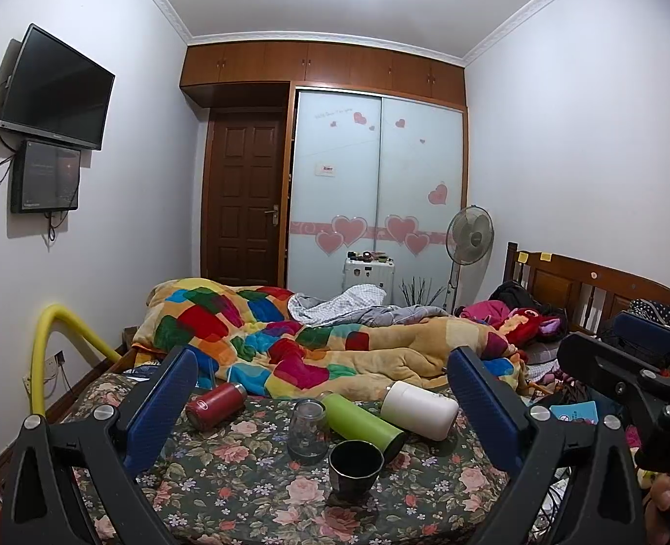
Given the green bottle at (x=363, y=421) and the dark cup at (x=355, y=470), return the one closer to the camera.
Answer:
The dark cup is closest.
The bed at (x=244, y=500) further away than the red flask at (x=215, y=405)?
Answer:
No
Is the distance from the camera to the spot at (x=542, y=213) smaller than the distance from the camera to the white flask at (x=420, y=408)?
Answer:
No
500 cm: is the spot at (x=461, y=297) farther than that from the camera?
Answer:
No
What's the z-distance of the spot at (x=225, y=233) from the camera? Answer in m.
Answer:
Looks like 2.872 m.
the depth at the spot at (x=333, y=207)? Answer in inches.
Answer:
92.2 in from the camera.
